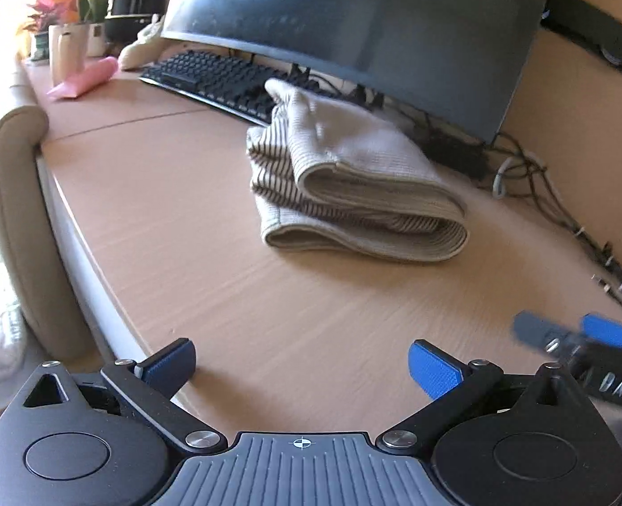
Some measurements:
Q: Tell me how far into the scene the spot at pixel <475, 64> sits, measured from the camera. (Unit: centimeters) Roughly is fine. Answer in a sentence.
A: From the viewpoint of this photo, the spot at pixel <475, 64> is 29 cm away.
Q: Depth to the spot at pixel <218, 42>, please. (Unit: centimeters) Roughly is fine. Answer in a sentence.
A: As far as I can tell, the spot at pixel <218, 42> is 55 cm from the camera.
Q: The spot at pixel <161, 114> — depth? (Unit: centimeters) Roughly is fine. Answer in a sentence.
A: The image puts the spot at pixel <161, 114> at a depth of 40 cm.
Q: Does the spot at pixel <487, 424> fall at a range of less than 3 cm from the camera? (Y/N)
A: N
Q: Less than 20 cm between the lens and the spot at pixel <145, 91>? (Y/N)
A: N
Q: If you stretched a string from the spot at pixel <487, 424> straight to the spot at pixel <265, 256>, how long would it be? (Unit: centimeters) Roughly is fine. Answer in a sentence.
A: distance from the spot at pixel <487, 424> to the spot at pixel <265, 256> is roughly 18 cm
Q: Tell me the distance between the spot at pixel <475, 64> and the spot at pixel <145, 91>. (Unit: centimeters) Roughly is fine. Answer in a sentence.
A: The distance from the spot at pixel <475, 64> to the spot at pixel <145, 91> is 52 cm.
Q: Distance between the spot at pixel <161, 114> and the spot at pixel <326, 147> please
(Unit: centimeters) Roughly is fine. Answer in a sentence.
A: The Euclidean distance from the spot at pixel <161, 114> to the spot at pixel <326, 147> measures 30 cm.
